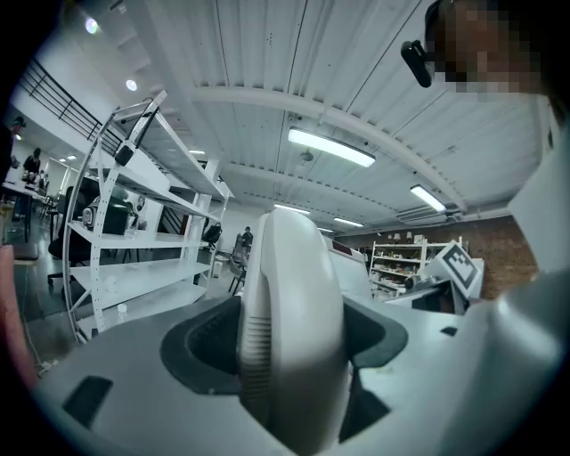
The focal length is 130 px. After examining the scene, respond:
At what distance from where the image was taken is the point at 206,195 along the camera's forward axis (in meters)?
2.38

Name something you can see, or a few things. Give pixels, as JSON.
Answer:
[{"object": "handset", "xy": [288, 330]}]

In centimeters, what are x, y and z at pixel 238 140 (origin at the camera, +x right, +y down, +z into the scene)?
(-93.5, -167.0, 220.3)

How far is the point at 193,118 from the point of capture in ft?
4.57

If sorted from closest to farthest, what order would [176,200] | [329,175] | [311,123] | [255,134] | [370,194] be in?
[176,200] → [311,123] → [255,134] → [329,175] → [370,194]

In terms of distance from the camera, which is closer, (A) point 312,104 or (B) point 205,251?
(A) point 312,104

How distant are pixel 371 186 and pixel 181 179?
12.416 feet

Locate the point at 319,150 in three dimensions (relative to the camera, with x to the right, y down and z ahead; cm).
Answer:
(56.2, -137.7, 214.3)

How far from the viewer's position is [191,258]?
87.30 inches

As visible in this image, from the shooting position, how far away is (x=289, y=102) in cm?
119.4

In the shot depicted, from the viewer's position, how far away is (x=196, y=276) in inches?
96.34

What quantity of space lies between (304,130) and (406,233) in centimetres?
418.9

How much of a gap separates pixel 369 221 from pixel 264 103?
16.434 feet

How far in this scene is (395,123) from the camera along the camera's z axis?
115.9 cm

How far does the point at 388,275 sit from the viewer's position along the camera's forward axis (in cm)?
362.7

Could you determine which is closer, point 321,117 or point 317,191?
point 321,117

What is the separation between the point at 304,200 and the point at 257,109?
3.38 metres

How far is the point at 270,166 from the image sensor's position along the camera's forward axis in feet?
9.76
